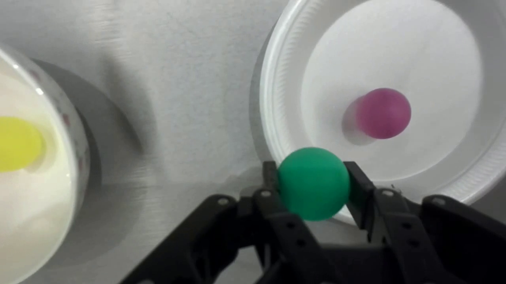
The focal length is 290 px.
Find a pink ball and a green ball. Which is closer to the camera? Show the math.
Pink ball: at (384, 113), depth ≈ 21.0 cm
Green ball: at (313, 189), depth ≈ 14.3 cm
Depths: 14.3 < 21.0
Closer to the camera: green ball
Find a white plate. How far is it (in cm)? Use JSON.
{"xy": [273, 106], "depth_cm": 21.8}
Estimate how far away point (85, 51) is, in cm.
22.4
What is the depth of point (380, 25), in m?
0.226
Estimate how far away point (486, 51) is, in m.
0.229
